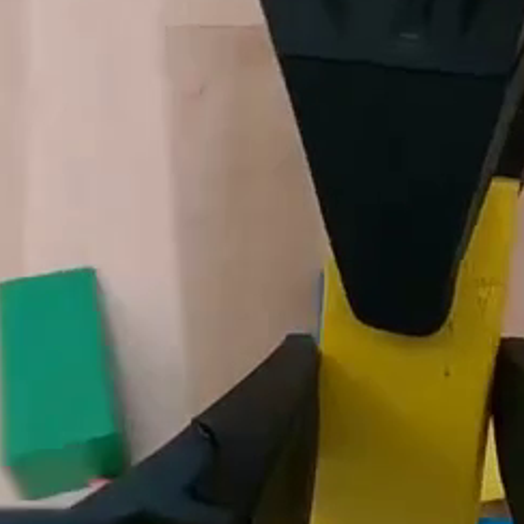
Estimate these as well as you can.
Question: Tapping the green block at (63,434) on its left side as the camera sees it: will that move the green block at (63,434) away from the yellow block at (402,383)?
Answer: No

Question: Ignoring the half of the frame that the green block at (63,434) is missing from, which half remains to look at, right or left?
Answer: Left

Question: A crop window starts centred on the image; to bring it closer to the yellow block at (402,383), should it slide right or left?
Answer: Right

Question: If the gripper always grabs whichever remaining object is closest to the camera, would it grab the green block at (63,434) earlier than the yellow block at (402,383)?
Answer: No

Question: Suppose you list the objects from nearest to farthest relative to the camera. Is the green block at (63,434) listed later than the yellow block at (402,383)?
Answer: Yes

